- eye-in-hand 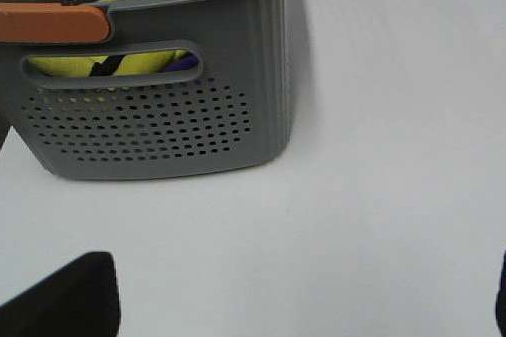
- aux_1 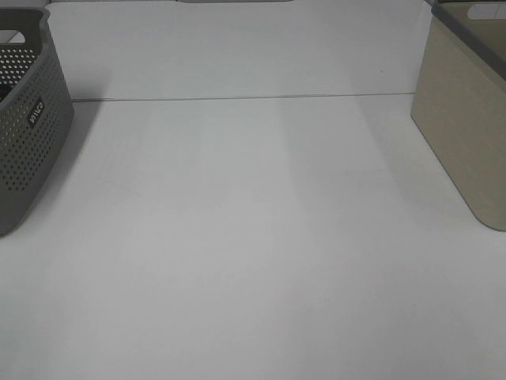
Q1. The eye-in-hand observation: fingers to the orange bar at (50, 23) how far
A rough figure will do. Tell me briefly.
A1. The distance separating the orange bar at (50, 23) from the fingertips is 25 cm.

